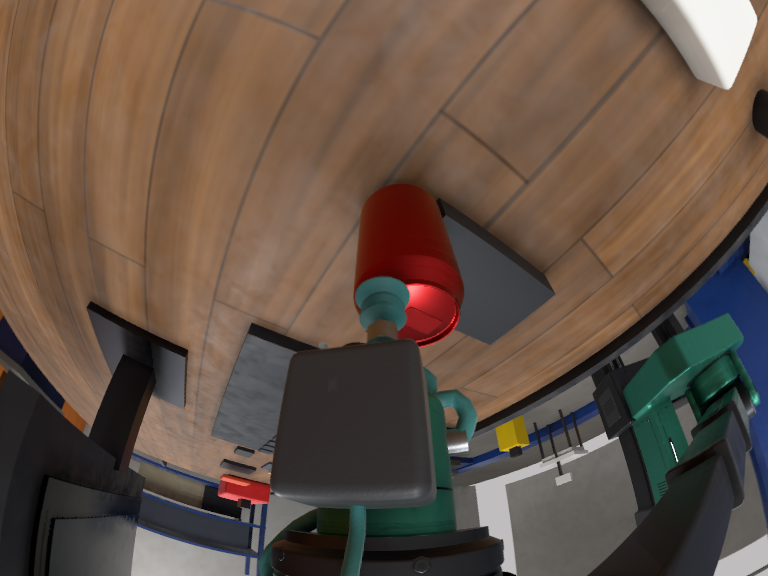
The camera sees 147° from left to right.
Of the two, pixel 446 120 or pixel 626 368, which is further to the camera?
pixel 626 368

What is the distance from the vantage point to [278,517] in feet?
13.658

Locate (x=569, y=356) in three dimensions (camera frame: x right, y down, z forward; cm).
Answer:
(31.1, 11.5, 42.8)

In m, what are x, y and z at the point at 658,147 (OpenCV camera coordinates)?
(0.273, -0.140, 0.185)

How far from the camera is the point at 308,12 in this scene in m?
0.135

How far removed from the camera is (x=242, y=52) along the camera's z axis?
0.492 feet

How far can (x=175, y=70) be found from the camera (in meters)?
0.148

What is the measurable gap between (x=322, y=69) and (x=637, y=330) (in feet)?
1.813

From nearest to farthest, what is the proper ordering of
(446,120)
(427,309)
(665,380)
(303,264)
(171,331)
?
1. (427,309)
2. (446,120)
3. (303,264)
4. (171,331)
5. (665,380)

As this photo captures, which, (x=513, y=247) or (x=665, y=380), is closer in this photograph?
(x=513, y=247)

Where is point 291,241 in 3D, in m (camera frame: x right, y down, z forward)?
(-0.086, -0.043, 0.268)

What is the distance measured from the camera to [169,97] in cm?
16.2

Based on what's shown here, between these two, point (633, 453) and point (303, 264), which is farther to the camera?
point (633, 453)

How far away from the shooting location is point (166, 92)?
159 millimetres

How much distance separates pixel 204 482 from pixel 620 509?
8940 mm

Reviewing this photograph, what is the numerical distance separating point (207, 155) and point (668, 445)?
37.78 inches

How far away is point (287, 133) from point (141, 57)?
0.507ft

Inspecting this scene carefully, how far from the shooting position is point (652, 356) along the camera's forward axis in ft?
1.567

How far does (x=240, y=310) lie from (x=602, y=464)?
9209mm

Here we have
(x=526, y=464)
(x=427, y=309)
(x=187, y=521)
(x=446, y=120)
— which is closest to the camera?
(x=427, y=309)

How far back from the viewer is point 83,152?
0.172 metres

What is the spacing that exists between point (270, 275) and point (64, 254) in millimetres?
351

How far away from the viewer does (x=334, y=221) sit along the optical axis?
0.255 m
